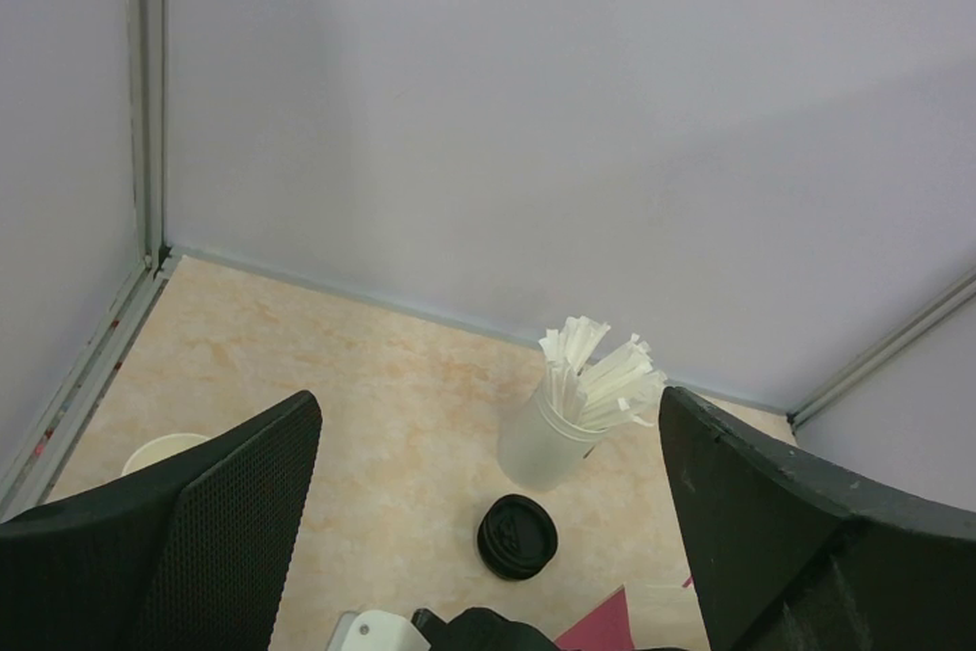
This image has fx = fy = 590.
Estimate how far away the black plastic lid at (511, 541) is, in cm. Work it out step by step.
Physical span ≈ 9.8 cm
Endpoints: (487, 566), (544, 509)
Span in pixels = √((544 − 487)² + (566 − 509)²) = 81 px
Distance = focal length × physical span / span in pixels = 590 × 9.8 / 81 = 71.4 cm
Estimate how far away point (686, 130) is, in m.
0.749
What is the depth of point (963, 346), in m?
0.920
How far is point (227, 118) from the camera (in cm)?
73.1
